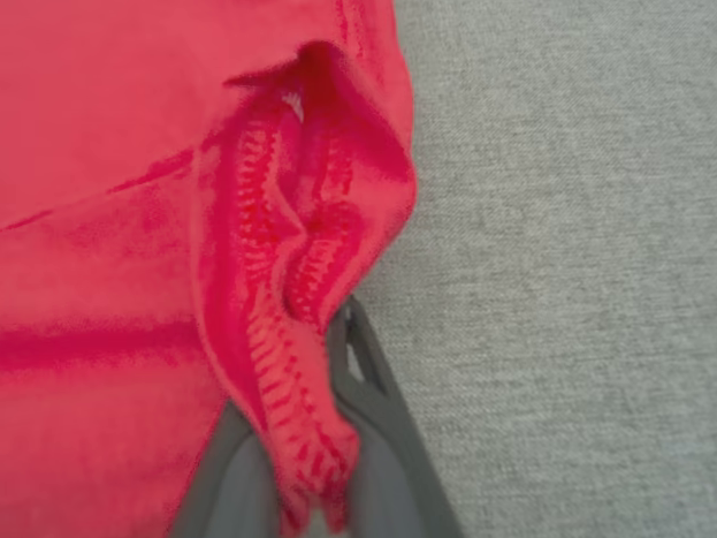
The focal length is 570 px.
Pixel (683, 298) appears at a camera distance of 14 cm.
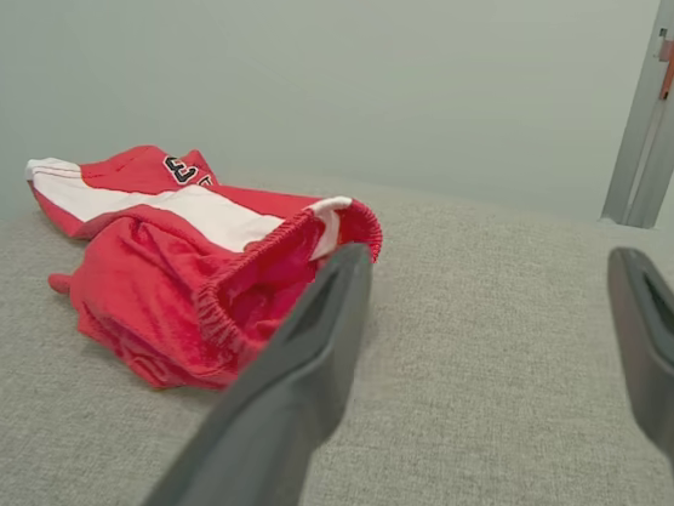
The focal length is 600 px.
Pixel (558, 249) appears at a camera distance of 42 cm.
